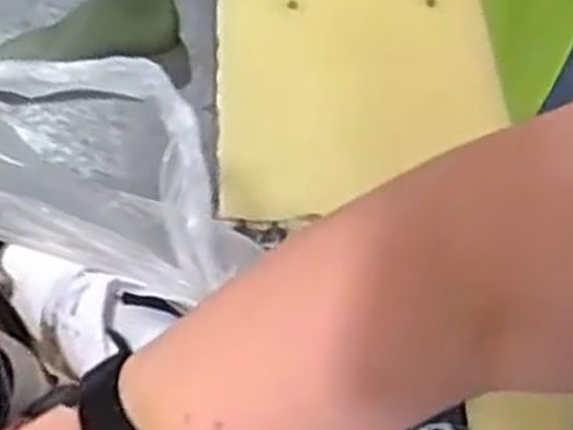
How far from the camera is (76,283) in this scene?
21.44 inches

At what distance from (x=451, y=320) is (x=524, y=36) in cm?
100.0

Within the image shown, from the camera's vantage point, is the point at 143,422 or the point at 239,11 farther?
the point at 239,11

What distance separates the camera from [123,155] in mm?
564

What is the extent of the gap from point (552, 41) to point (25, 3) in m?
0.66

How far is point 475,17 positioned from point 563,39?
0.974 ft

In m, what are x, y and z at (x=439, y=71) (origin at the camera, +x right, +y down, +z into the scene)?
(0.146, -0.137, 0.951)

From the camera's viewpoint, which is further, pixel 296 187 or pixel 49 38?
pixel 49 38

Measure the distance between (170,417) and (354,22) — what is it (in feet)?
2.34

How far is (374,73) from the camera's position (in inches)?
37.39

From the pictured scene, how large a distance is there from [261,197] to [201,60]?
0.29 m

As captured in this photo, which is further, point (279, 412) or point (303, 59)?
point (303, 59)

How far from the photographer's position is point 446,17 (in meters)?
1.02

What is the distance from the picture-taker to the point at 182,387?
1.187 feet

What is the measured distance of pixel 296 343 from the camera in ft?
1.18

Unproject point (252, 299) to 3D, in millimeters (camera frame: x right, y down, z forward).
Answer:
(-13, 32, 373)

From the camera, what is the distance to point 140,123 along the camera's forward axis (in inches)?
21.74

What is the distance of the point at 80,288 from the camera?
544 mm

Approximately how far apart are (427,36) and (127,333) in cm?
57.6

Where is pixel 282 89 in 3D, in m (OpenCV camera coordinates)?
(-0.004, -0.117, 0.918)

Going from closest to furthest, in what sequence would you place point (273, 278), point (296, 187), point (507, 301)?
point (507, 301)
point (273, 278)
point (296, 187)

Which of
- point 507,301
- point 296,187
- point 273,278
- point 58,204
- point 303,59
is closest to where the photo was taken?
point 507,301

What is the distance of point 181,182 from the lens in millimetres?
529
